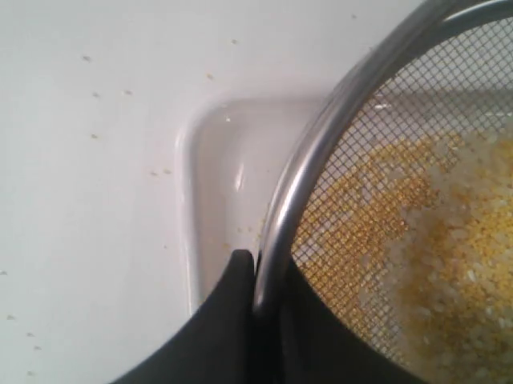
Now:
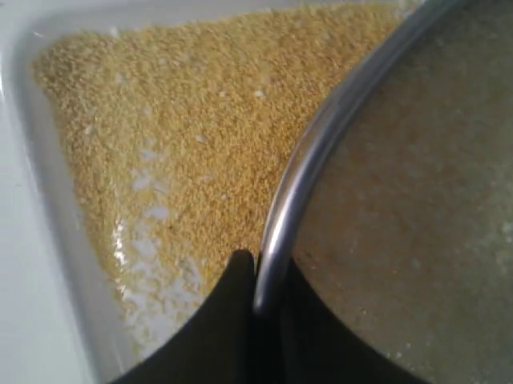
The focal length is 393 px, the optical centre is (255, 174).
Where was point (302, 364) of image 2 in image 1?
on the gripper
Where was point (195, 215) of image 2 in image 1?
hidden
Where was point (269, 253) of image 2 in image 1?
moved
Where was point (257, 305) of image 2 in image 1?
on the gripper
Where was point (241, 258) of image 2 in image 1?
on the gripper
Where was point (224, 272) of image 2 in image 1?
on the gripper
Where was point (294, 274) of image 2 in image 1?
on the gripper
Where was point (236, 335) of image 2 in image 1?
on the gripper
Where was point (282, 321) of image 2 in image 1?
on the gripper
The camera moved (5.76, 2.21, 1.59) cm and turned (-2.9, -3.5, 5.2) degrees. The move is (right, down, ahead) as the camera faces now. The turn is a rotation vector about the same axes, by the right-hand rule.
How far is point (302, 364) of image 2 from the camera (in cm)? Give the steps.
In image 1: it moves with the camera, so can't triangulate
Depth ≈ 6.4 cm
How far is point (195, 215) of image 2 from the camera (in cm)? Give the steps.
In image 1: hidden, so can't triangulate
Depth ≈ 16.6 cm
